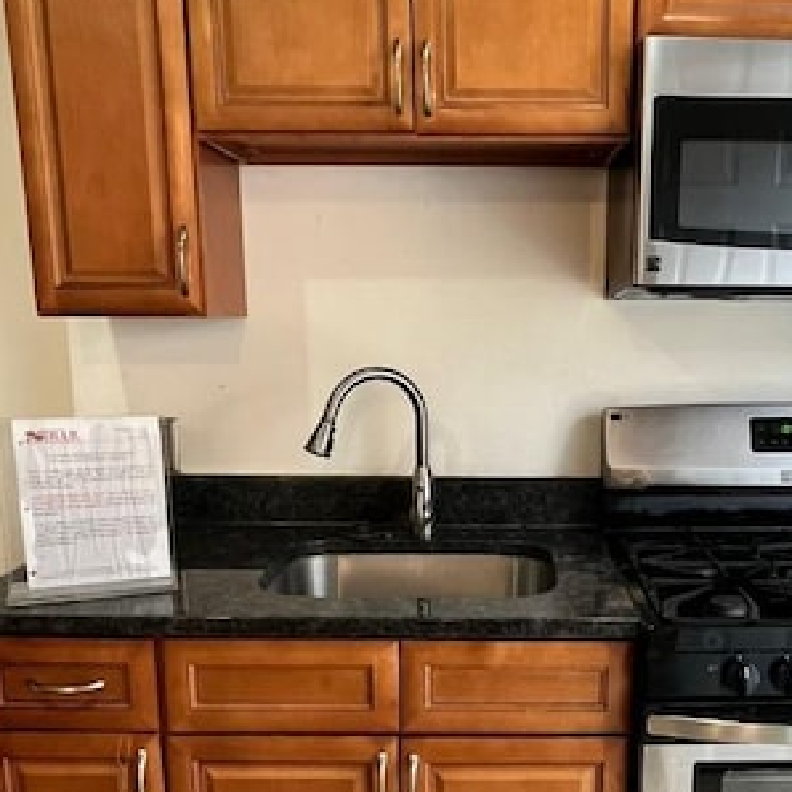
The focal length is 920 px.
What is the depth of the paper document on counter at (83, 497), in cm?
165.7
